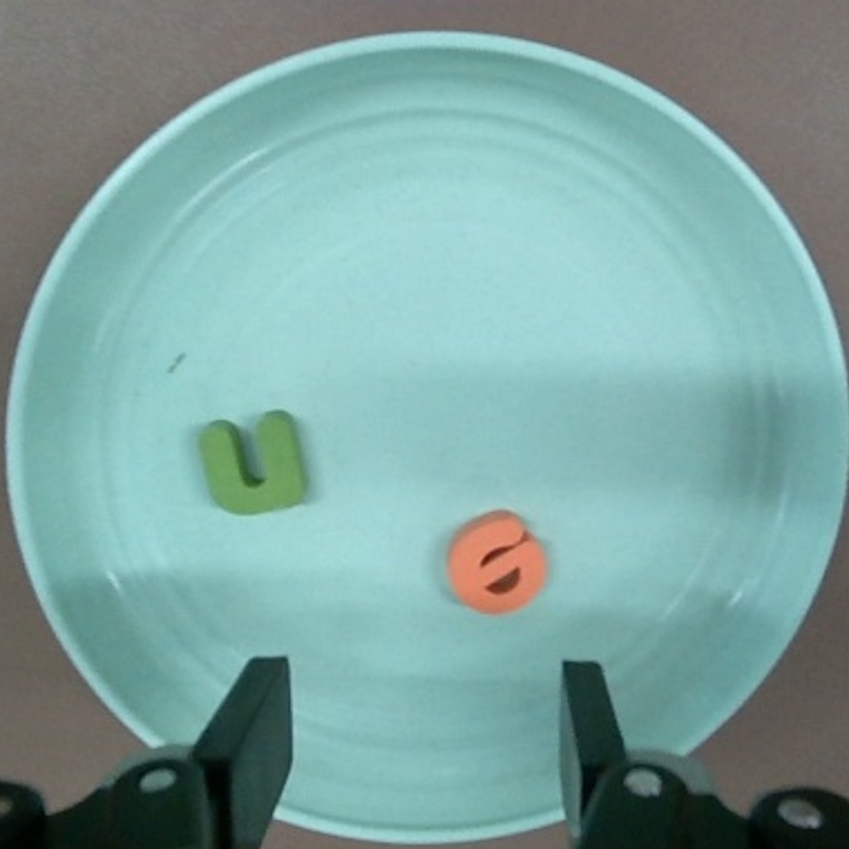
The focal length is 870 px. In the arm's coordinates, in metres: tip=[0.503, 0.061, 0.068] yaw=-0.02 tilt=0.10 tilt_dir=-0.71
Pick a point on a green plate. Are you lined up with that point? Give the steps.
Green plate: at (434, 168)
Spot straight below the gripper: (422, 573)
Offset right in the image ≈ 0.005 m
Offset up in the image ≈ 0.104 m
Image right, in the arm's axes = (cos(yaw), sin(yaw)) = (cos(-0.02), sin(-0.02)) = (1.000, -0.020)
Image up, in the arm's axes = (-sin(yaw), cos(yaw)) = (0.020, 1.000)
Move = offset right × image right + offset up × image up = 0.005 × (1.000, -0.020) + 0.104 × (0.020, 1.000) = (0.007, 0.104) m
New position = tip + move = (0.503, 0.061) + (0.007, 0.104) = (0.510, 0.165) m
Length of the move = √(0.007² + 0.104²) = 0.104 m
Lined up (within 0.02 m)? 0.104 ≥ 0.02, so no
